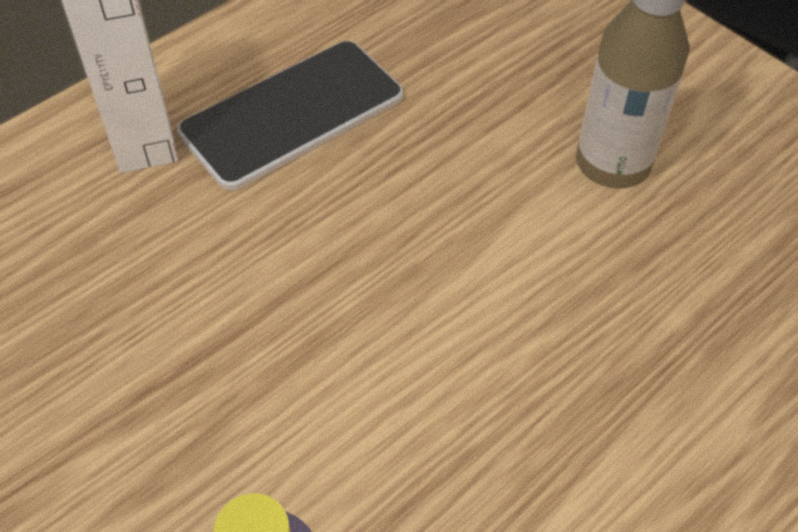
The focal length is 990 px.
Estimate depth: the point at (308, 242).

0.655m.

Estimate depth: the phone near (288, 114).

0.711m.

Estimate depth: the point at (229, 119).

0.708m.

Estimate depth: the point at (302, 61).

0.742m.

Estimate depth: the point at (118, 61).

0.611m.

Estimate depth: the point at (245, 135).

0.699m.

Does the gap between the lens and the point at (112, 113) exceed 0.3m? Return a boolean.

True

